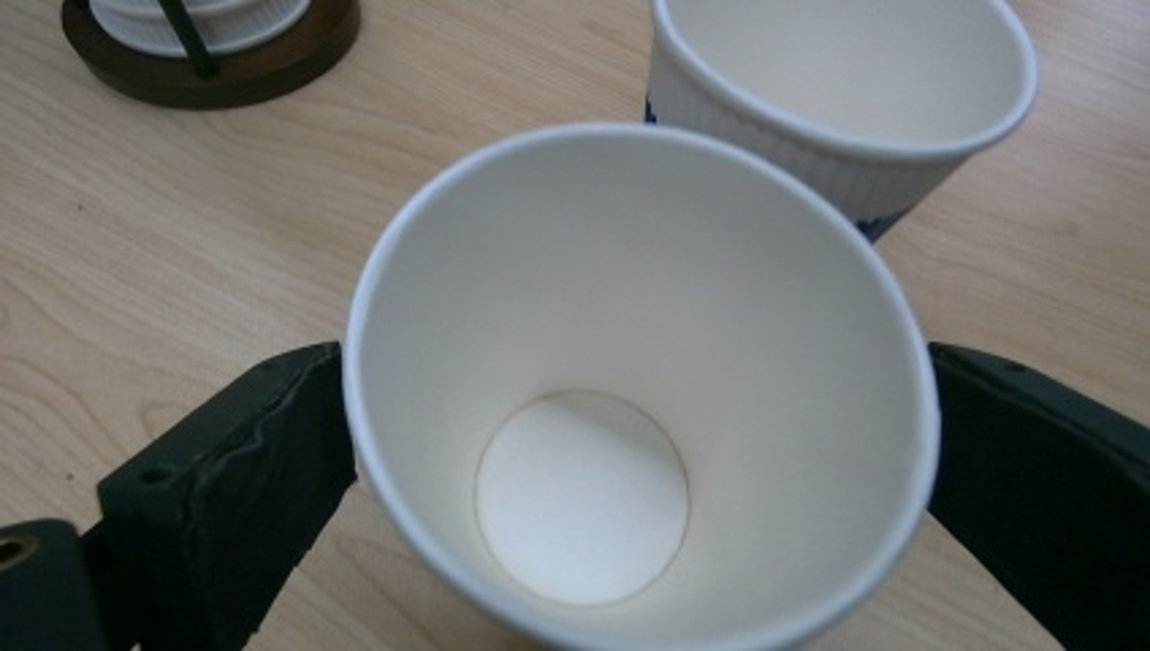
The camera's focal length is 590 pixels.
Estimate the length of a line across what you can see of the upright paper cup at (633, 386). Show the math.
Real span ≈ 7.0 cm
Edge pixels: (345, 386), (934, 386)
Span in the image = 934 - 345 = 589 px
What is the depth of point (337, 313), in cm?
18.0
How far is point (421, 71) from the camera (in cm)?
23.7
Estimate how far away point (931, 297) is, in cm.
20.2
